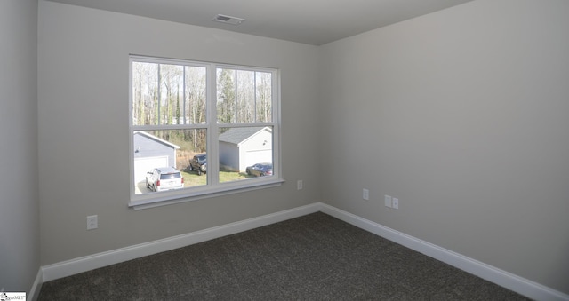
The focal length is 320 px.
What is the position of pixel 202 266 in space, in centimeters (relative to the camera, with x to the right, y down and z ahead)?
(-73, 104, 286)

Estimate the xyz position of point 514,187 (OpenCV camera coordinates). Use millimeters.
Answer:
(1756, 285, 2453)

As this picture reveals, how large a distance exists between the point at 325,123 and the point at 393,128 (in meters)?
1.06

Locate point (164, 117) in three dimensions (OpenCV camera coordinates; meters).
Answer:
(-1.20, -0.33, 3.21)

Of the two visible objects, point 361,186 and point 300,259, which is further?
point 361,186

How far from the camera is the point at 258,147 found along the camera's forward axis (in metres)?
3.92

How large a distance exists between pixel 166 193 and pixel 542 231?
10.5 feet

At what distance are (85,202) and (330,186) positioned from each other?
2.74 meters

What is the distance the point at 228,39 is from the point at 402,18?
1.78 meters

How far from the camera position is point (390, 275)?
2691 mm

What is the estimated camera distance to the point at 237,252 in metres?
3.15

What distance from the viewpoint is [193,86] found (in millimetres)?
3361

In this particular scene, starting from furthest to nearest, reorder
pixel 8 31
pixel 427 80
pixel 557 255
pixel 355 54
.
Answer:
pixel 355 54 > pixel 427 80 > pixel 557 255 > pixel 8 31

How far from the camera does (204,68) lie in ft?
11.2

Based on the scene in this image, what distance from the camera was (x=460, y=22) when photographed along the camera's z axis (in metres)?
2.69

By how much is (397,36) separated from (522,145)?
1511 millimetres

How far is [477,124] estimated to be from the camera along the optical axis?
2.65 meters

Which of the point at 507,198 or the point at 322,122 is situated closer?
the point at 507,198

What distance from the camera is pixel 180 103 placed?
329 cm

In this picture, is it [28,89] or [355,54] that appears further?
[355,54]

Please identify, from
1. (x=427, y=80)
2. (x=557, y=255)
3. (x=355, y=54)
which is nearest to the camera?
(x=557, y=255)

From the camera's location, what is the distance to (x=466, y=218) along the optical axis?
277cm

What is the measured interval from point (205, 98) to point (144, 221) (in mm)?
1393
